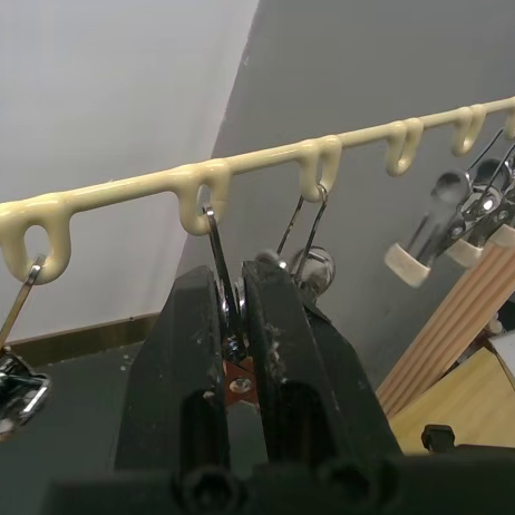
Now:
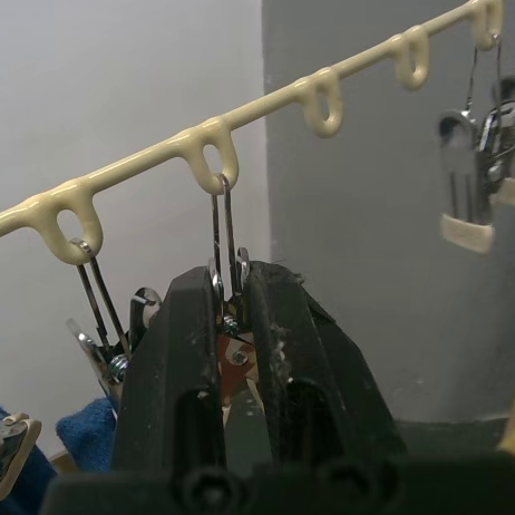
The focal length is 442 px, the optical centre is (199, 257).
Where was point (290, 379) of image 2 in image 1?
on the gripper
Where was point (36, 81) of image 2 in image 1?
out of view
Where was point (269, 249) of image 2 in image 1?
hidden
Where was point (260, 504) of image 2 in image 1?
on the gripper
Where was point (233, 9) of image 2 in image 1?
out of view
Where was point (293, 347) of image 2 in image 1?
on the gripper
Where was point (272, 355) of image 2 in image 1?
on the gripper
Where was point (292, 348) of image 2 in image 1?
on the gripper
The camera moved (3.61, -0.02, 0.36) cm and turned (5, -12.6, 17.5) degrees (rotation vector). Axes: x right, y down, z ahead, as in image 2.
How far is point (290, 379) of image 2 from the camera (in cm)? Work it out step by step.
Same point in image 1: it moves with the camera, so can't triangulate
Depth ≈ 6.6 cm
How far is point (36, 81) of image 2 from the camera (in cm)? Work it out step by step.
Same point in image 1: out of view, so can't triangulate
Depth ≈ 70.8 cm
